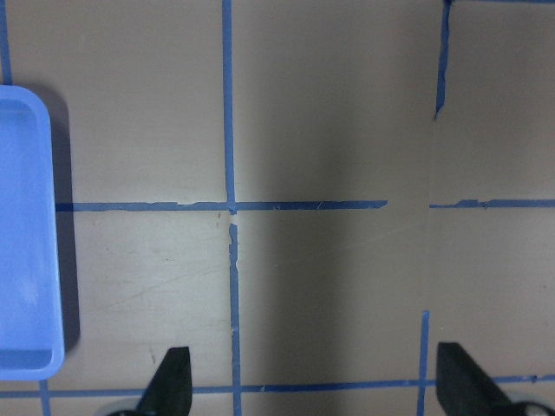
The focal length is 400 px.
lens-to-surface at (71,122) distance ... 447mm
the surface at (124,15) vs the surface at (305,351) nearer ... the surface at (124,15)
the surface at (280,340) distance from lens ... 503mm
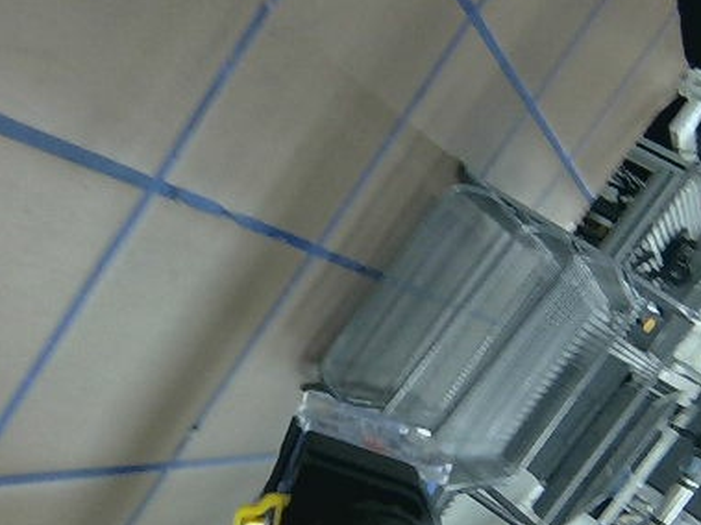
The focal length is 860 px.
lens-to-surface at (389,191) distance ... 800mm
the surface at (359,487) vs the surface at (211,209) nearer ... the surface at (359,487)
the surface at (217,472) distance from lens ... 851mm
